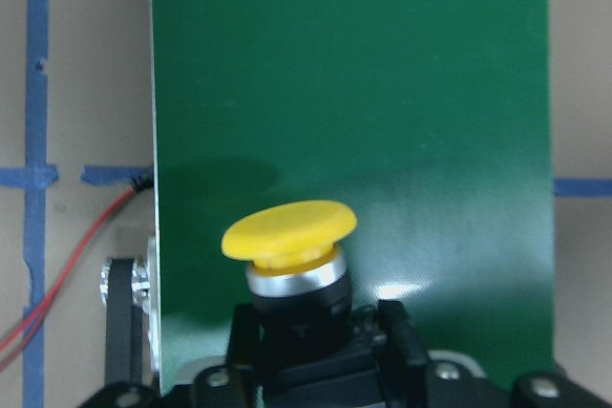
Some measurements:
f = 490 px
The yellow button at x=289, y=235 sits 0.046 m from the gripper's fingertips.
